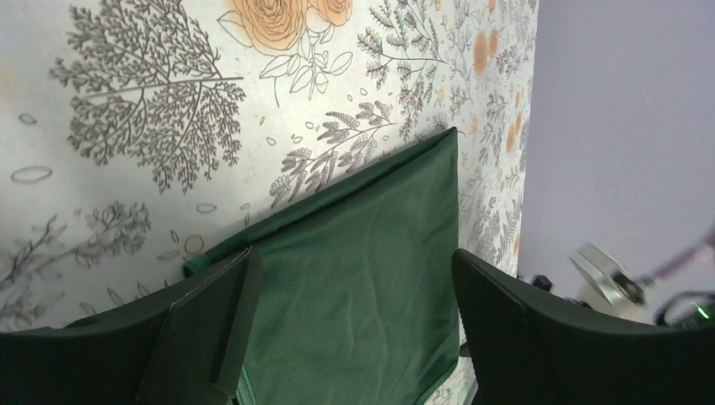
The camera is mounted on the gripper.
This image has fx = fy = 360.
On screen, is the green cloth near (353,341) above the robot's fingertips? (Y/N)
N
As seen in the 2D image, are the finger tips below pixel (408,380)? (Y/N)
N
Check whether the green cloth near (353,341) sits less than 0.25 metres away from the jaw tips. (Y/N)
Y
